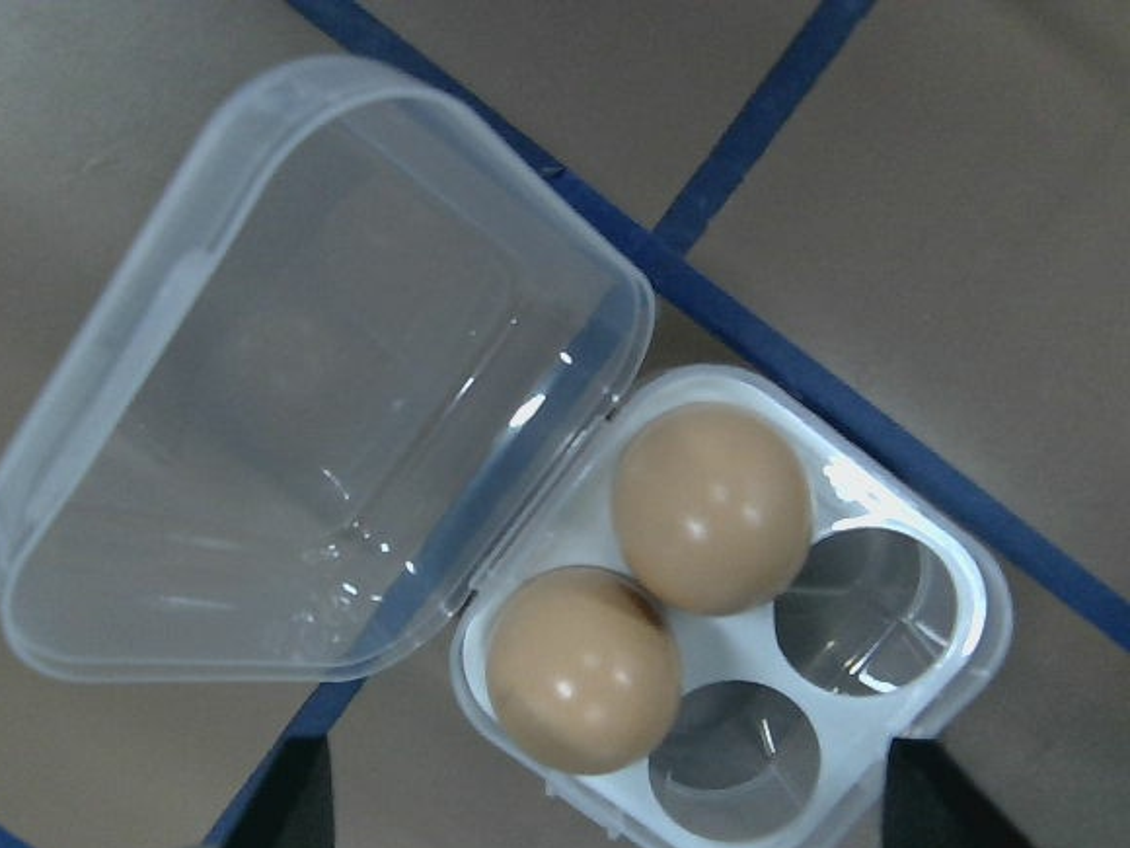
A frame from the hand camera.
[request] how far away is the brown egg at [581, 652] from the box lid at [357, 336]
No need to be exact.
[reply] 10cm.
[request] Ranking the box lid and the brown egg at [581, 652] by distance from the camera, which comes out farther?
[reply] The box lid.
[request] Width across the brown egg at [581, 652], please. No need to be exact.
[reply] 4cm.
